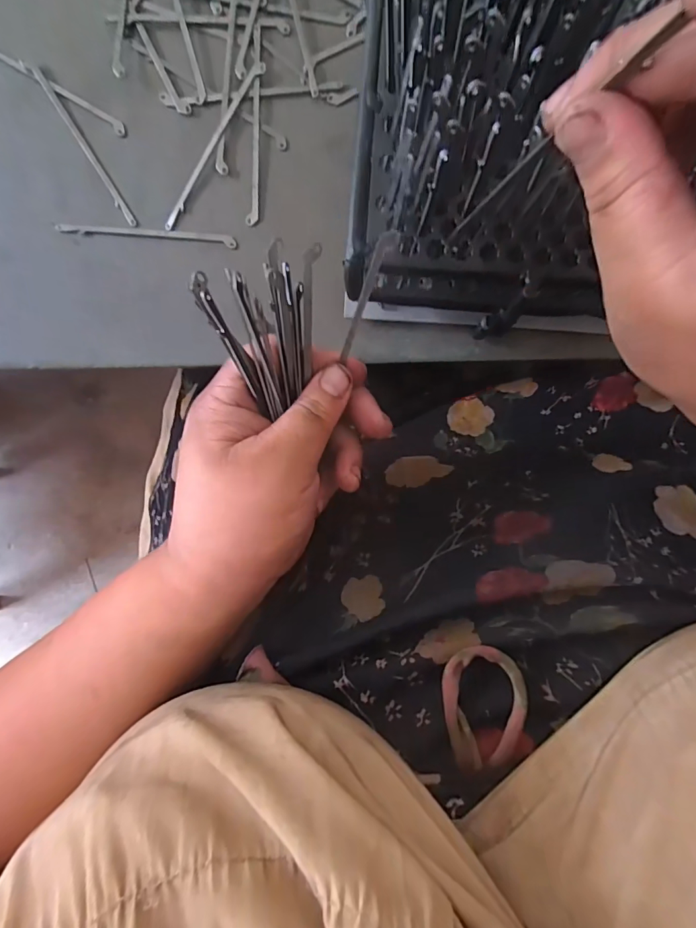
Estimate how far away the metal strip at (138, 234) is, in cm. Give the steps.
Edges: (55, 225), (237, 242)
Real span ≈ 11.6 cm
Span in pixels = √((237 − 55)² + (242 − 225)²) = 183 px
Focal length ≈ 450 px
Depth = focal length × real span ÷ span in pixels = 450 × 11.6 ÷ 183 = 28.5 cm
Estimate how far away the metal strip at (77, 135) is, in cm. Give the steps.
Edges: (32, 65), (137, 227)
Real span ≈ 12.0 cm
Span in pixels = √((137 − 32)² + (227 − 65)²) = 193 px
Depth = focal length × real span ÷ span in pixels = 450 × 12.0 ÷ 193 = 28.0 cm
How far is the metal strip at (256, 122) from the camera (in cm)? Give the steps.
Edges: (260, 23), (251, 226)
Real span ≈ 12.5 cm
Span in pixels = √((260 − 251)² + (226 − 23)²) = 203 px
Depth = focal length × real span ÷ span in pixels = 450 × 12.5 ÷ 203 = 27.7 cm
